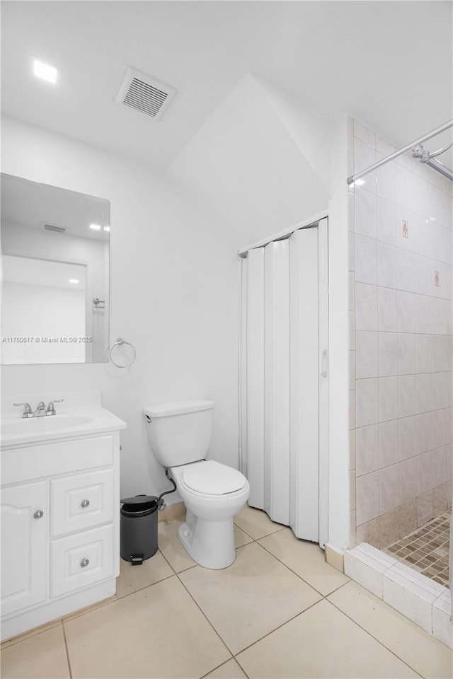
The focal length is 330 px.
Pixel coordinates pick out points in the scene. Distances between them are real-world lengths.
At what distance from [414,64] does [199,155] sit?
1.14 meters

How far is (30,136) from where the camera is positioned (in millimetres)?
1794

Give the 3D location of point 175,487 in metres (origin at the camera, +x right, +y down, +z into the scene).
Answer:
(-0.34, 0.99, 2.21)

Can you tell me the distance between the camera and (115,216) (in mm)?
2045

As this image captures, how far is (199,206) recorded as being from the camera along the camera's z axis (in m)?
2.36

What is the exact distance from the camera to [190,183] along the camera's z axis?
2270 mm

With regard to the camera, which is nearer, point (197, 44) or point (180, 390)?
point (197, 44)

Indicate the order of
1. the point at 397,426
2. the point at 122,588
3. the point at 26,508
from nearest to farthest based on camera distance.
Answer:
the point at 26,508 < the point at 122,588 < the point at 397,426

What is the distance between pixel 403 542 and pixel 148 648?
154 cm

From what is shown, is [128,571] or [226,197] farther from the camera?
[226,197]

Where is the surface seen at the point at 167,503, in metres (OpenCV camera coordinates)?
(-0.40, 1.11, 2.23)

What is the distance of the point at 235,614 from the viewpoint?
1.45 meters

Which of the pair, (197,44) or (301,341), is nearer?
(197,44)

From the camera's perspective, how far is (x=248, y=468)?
94.0 inches

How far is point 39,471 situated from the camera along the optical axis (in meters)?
1.36

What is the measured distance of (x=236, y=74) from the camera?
59.6 inches

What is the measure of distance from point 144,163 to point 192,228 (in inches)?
19.6

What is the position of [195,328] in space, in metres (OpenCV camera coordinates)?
(-0.22, -0.08, 2.34)

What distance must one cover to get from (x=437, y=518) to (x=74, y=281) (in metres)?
2.82

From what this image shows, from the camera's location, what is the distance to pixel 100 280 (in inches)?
77.8

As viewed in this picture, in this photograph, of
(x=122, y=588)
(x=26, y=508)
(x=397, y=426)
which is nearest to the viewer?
(x=26, y=508)

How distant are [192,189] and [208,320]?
0.91 metres

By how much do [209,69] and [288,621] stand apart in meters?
2.43
